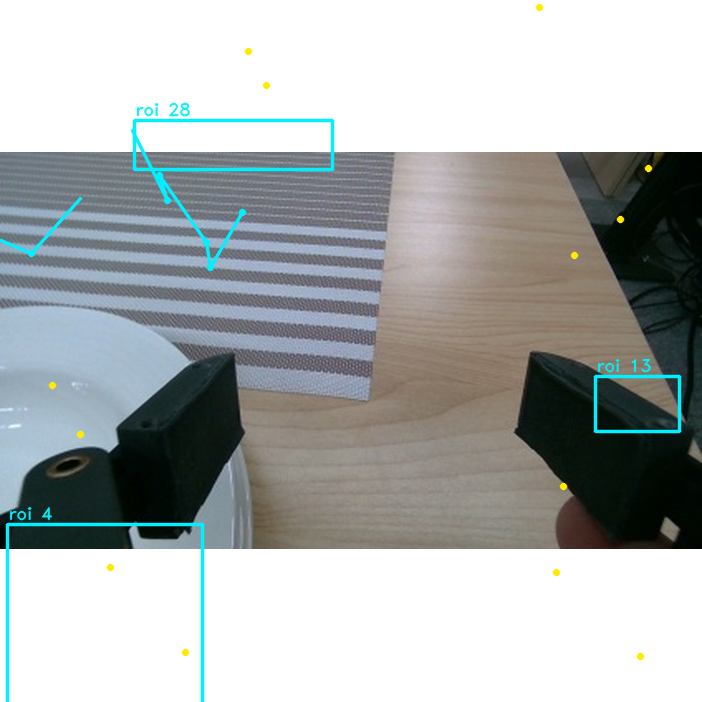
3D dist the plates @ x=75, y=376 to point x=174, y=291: 10.5 centimetres
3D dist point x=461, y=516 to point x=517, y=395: 7.4 centimetres
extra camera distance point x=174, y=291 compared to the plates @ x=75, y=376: 9.3 centimetres
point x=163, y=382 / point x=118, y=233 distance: 20.4 centimetres
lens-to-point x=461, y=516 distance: 16.0 centimetres
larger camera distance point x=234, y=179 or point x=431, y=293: Point x=234, y=179
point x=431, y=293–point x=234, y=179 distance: 21.9 centimetres
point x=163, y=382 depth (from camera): 14.2 centimetres
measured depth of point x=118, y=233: 28.1 centimetres
